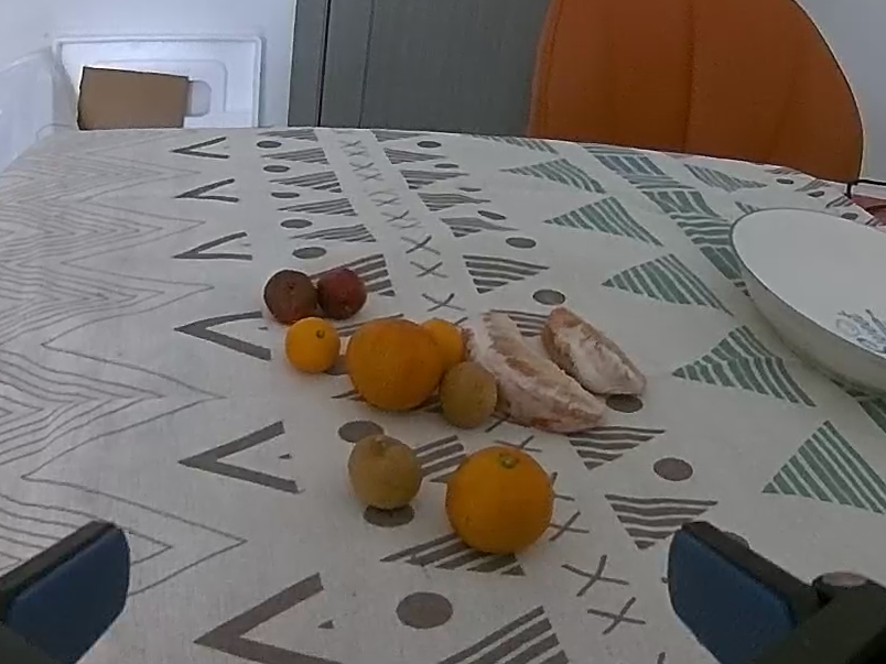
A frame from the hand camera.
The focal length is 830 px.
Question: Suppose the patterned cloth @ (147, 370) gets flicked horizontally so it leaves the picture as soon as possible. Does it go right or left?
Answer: left

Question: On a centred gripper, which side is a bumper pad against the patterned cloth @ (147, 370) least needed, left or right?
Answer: right

